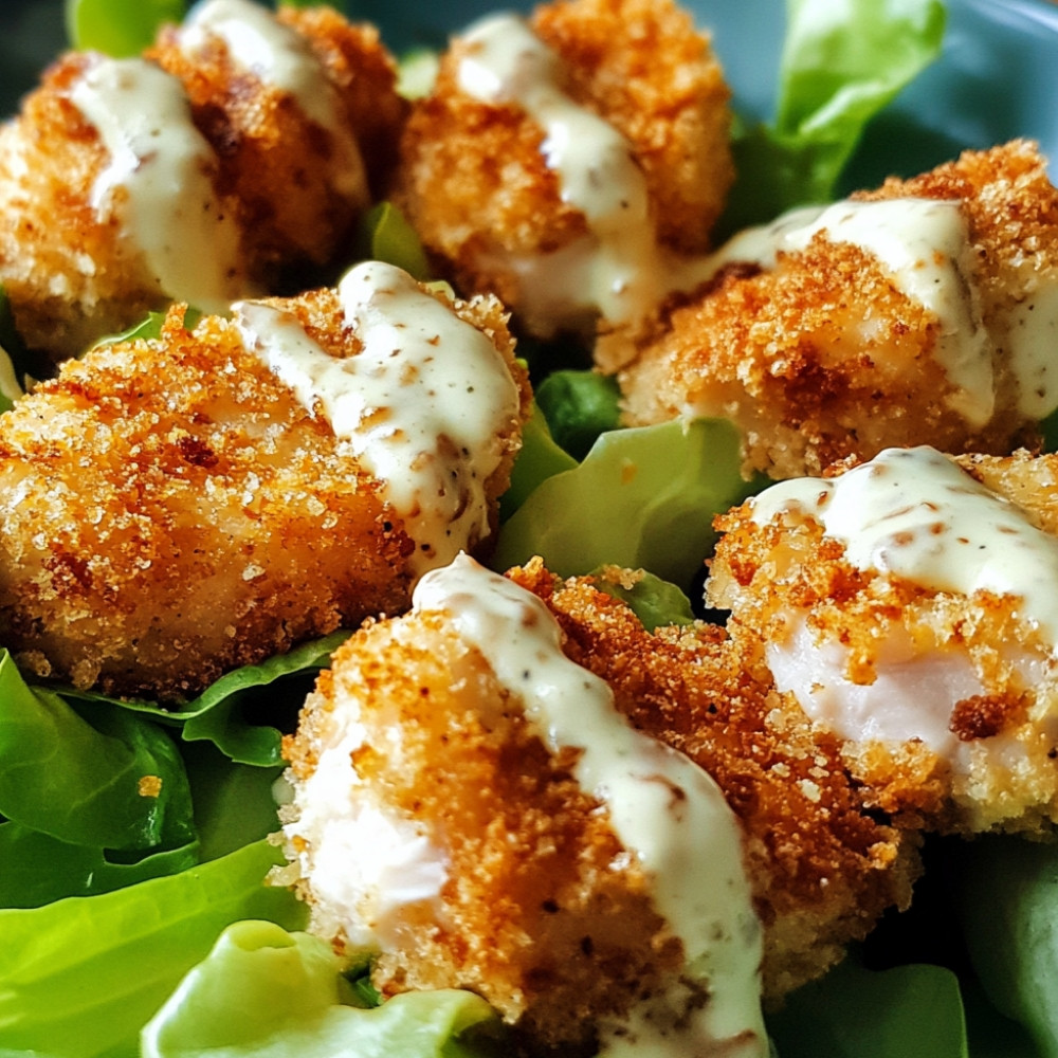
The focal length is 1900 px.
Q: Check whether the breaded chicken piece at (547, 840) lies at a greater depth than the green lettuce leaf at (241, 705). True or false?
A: false
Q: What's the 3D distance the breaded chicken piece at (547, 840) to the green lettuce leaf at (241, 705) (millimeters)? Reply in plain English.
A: Best guess: 39 millimeters.
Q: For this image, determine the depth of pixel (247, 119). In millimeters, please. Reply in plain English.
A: About 197 millimeters from the camera.
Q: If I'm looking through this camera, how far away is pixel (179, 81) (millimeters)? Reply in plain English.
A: Looks like 198 millimeters.
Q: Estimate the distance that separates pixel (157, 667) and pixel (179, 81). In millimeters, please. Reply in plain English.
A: ~69 millimeters
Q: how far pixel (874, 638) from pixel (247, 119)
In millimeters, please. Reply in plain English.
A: About 89 millimeters.
